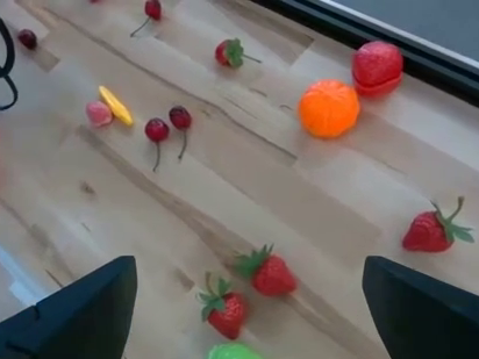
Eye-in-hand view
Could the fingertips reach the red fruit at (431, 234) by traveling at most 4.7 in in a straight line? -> Nope.
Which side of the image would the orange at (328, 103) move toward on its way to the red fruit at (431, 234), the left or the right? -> right
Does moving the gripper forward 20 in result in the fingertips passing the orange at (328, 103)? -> Yep.
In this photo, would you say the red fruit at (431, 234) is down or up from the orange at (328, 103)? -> down
